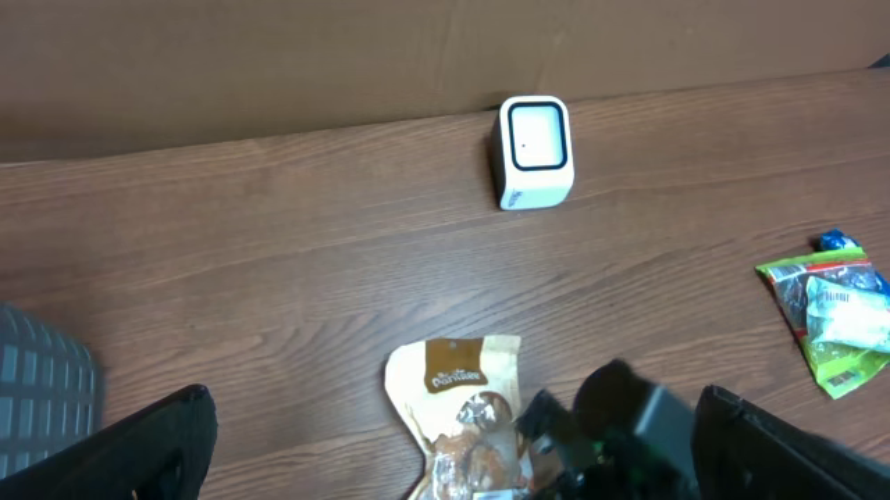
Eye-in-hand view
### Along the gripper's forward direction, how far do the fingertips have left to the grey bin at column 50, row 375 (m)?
0.207 meters

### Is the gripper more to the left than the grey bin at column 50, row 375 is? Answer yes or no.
no

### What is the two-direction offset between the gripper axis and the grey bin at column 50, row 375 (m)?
left: 0.321 meters; down: 0.176 meters

